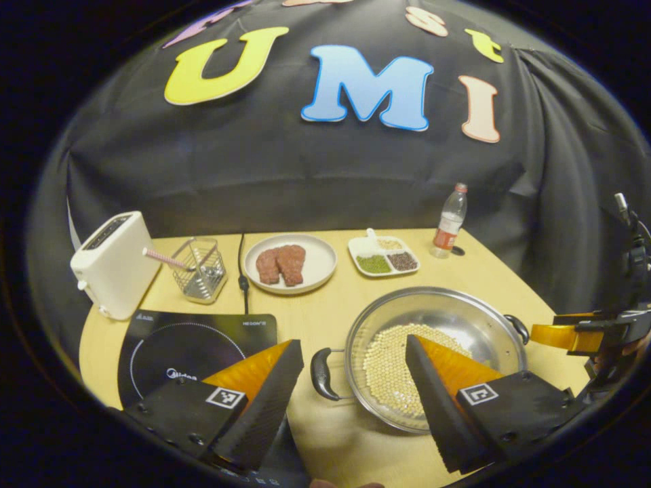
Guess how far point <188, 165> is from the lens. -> Around 475 mm.
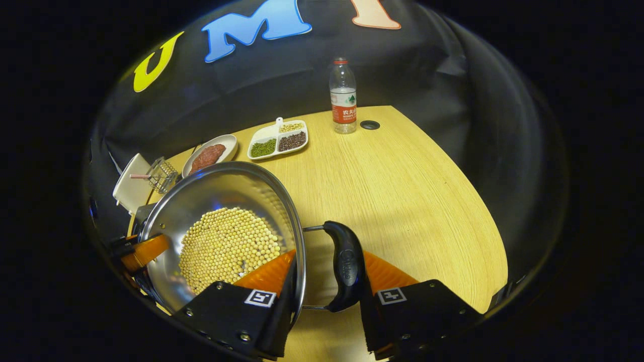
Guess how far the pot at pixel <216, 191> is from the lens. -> Around 204 mm.
